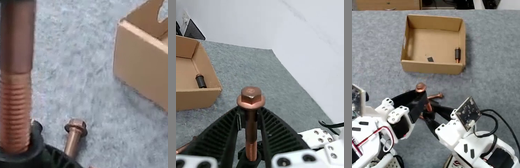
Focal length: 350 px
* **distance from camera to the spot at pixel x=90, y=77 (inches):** 13.8
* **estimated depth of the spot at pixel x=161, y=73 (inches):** 11.7
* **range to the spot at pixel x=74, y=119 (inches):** 12.0
